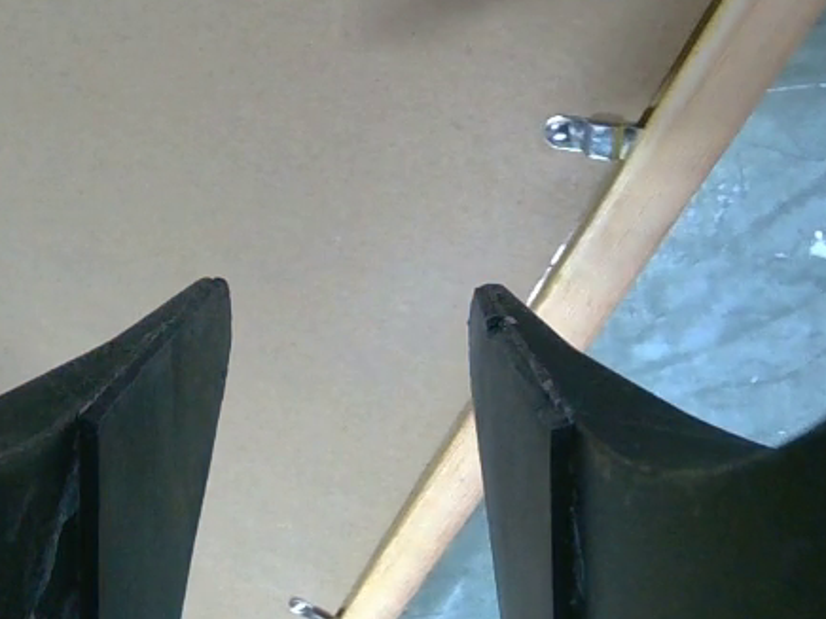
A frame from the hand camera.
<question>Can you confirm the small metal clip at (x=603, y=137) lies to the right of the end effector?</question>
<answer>Yes</answer>
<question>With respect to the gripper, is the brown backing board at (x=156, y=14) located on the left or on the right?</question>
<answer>Left</answer>
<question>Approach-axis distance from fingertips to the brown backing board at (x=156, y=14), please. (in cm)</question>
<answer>8.9 centimetres</answer>
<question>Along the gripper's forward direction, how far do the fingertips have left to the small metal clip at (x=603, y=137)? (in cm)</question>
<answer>4.4 centimetres</answer>
